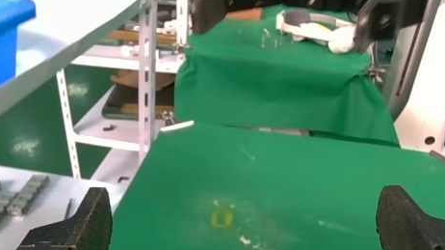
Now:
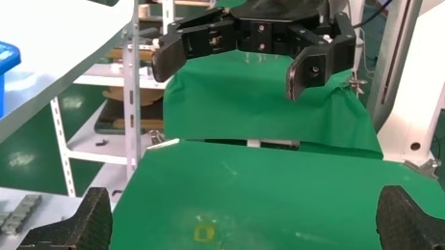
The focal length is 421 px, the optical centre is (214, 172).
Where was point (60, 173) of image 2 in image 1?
[66, 156]
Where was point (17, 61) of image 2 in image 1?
[32, 14]
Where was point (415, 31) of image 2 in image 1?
[435, 21]
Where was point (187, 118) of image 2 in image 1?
[200, 102]
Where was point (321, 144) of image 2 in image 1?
[336, 133]
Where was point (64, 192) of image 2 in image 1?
[70, 175]
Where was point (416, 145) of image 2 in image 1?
[430, 139]
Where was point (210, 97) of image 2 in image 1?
[223, 83]
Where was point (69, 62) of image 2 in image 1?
[86, 27]
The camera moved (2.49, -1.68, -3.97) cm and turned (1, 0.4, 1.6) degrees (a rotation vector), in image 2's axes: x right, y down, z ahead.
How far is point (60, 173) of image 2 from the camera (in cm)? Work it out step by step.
In image 1: (66, 156)
Lens distortion: small
Corrected for the turn = (66, 156) rotated by (-1, -0.4, -1.6) degrees = (62, 168)
Shift in y = 168 − 173 = -5 px, too small to triangulate
Depth ≈ 227.1 cm
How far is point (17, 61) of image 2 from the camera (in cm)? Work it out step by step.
In image 1: (32, 14)
Lens distortion: small
Corrected for the turn = (32, 14) rotated by (-1, -0.4, -1.6) degrees = (25, 27)
Shift in y = 27 − 61 = -34 px
Pixels from centre = 27 − 172 = -145 px
Depth = (focal length × move down − pixels from centre × move ahead) / shift = (421 × (-1.68) − (-145) × (-3.97)) / (-34) = (-707.28 − 575.65) / (-34) = -1282.93 / (-34) = 37.7 cm
